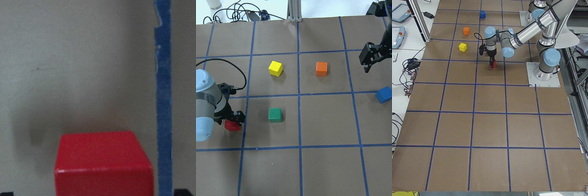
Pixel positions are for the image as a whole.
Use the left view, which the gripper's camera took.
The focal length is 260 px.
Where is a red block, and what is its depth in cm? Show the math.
Pixel: (104, 189)
Edges: (55, 184), (153, 184)
Size in pixels = 153 − 55 = 98 px
Actual size ≈ 4.8 cm
Depth = focal length × actual size ÷ size in pixels = 260 × 4.8 ÷ 98 = 12.7 cm
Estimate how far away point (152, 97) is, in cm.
16.9
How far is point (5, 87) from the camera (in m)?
0.170
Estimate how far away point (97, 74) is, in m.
0.167
